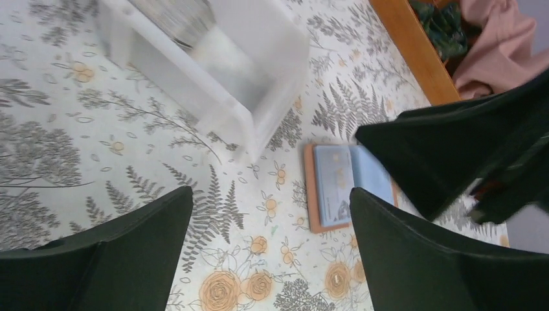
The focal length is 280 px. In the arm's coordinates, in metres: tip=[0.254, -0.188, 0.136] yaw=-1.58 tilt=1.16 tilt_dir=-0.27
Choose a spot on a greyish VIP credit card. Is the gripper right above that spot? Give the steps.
Greyish VIP credit card: pixel (332, 155)
Where the gripper would land: (200, 204)
Gap right in the picture: about 0.152 m
Gap up in the picture: about 0.062 m
Picture right, in the arm's axes = (cos(yaw), sin(yaw)) = (cos(-1.58), sin(-1.58)) = (-0.009, -1.000)
Picture up, in the arm's axes = (-sin(yaw), cos(yaw)) = (1.000, -0.009)
Move = gap right * picture right + gap up * picture up = 0.152 * (-0.009, -1.000) + 0.062 * (1.000, -0.009) = (0.061, -0.153) m
New position = tip + move = (0.254, -0.188) + (0.061, -0.153) = (0.315, -0.341) m
Distance to move = sqrt(0.061^2 + (-0.153)^2) = 0.165 m
Lined up (within 0.02 m)? 0.165 >= 0.02, so no
